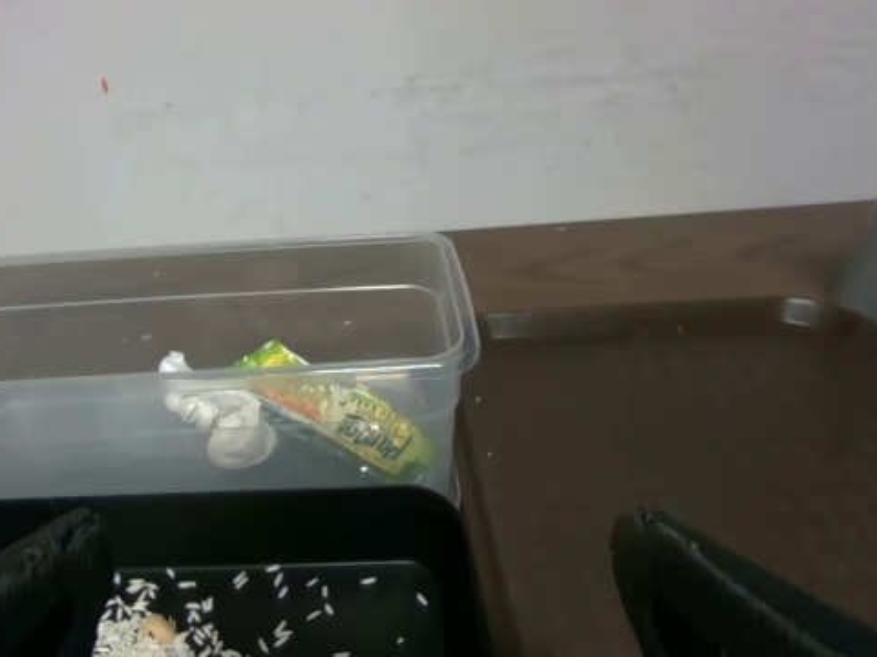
**Distance from the jaw tips to the brown tray near (740, 413) along the approach axis?**
224 millimetres along the approach axis.

**Relative to my gripper, is the brown tray near (740, 413) on the left or the right?**
Right, that's it.

